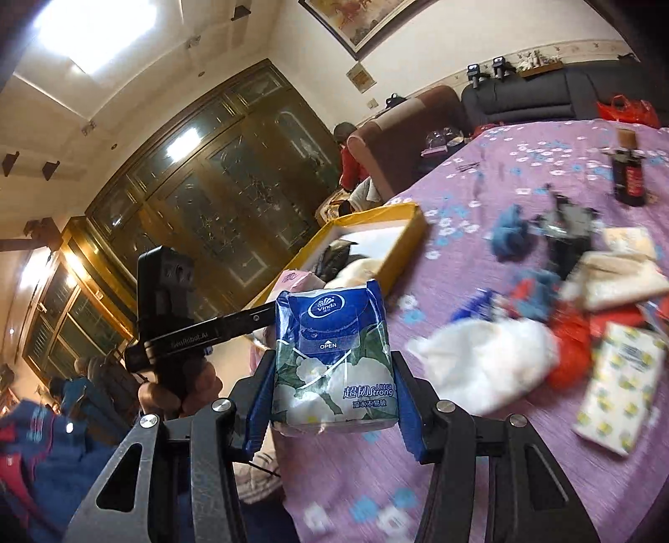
* **measured depth of pixel [383, 392]:** 9 centimeters.
* **nearest to cam (pixel [257, 138]|pixel [508, 102]):** Pixel [508, 102].
* **real distance pixel [257, 138] to pixel [443, 332]:** 342 centimeters.
* **front-most of pixel [456, 274], pixel [443, 332]:** Pixel [443, 332].
* **pixel [508, 102] distance from pixel [124, 261]:** 413 centimeters.
